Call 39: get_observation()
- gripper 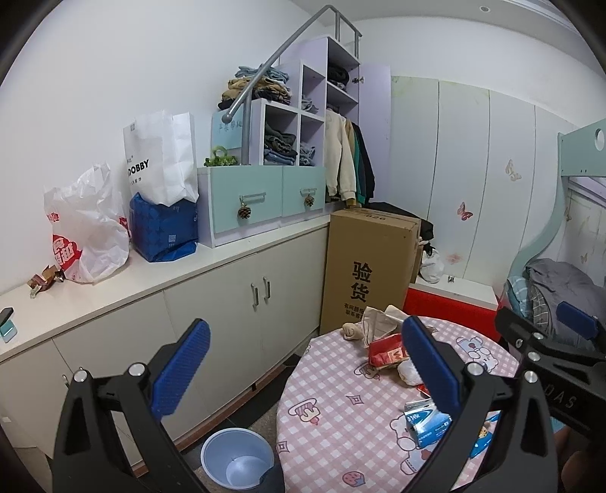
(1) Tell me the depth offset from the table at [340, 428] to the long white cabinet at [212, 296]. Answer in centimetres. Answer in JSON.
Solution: {"result_cm": 43.5}
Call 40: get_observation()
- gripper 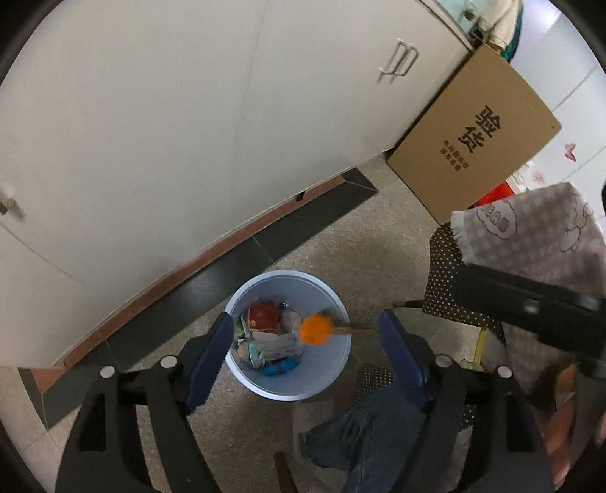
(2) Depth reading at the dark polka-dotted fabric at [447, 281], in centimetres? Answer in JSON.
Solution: {"result_cm": 38.4}
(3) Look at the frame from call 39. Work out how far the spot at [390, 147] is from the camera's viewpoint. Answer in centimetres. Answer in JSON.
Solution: {"result_cm": 152.5}
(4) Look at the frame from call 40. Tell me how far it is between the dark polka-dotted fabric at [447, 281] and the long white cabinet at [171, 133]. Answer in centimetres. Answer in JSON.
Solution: {"result_cm": 51.1}
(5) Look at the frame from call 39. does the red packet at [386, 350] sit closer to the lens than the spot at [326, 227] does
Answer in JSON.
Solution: {"result": true}
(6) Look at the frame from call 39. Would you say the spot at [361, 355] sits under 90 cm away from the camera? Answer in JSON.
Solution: {"result": true}
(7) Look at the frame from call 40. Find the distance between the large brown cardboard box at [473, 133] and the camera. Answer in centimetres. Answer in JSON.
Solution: {"result_cm": 67.0}
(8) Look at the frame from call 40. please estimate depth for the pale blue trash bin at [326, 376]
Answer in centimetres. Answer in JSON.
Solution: {"result_cm": 41.0}
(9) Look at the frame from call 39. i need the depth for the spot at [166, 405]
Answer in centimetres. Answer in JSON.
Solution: {"result_cm": 6.0}
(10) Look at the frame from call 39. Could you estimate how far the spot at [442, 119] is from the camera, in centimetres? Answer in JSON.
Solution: {"result_cm": 125.2}
